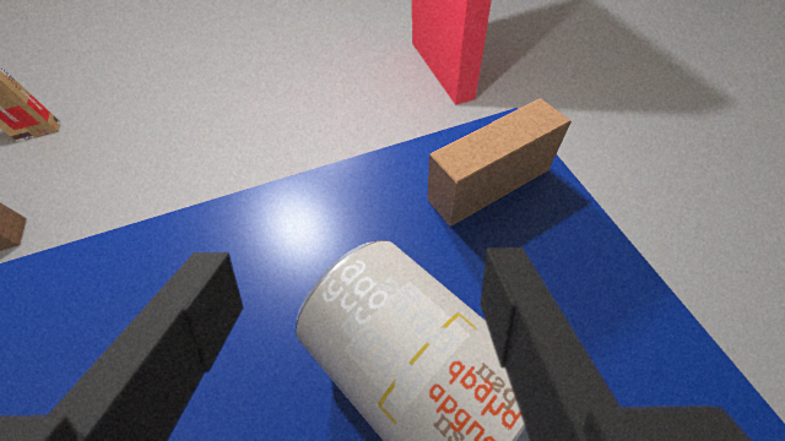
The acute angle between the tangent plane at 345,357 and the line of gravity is 45°.
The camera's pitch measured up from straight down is 33°.
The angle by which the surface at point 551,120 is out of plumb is 90°.
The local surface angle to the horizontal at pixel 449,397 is 12°.
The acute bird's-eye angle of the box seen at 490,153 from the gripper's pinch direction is 31°.
